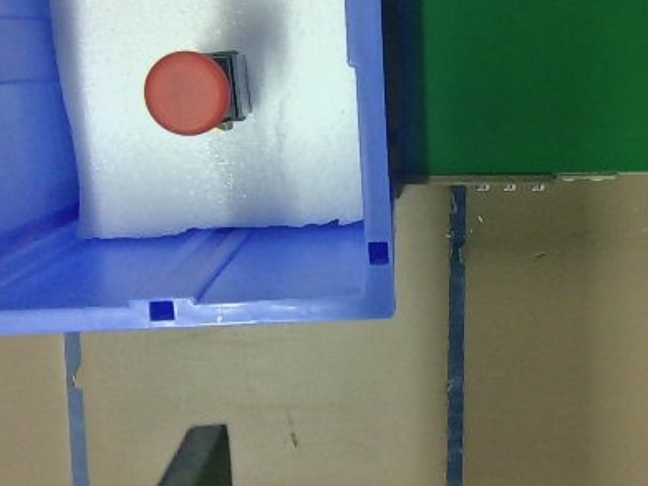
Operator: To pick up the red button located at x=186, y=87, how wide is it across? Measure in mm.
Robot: ~38mm
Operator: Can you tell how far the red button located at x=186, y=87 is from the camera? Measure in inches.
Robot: ~13.6in
